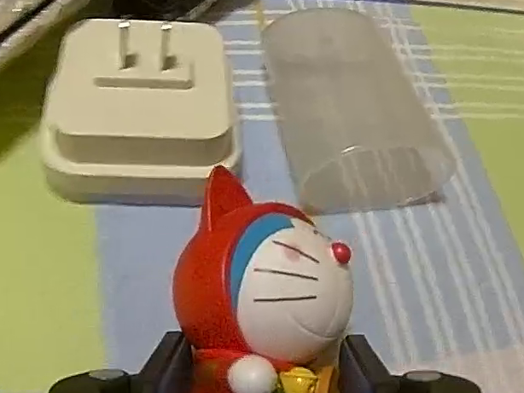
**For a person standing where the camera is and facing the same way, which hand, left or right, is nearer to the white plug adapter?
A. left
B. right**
A

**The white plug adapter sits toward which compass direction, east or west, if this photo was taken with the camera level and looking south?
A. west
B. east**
B

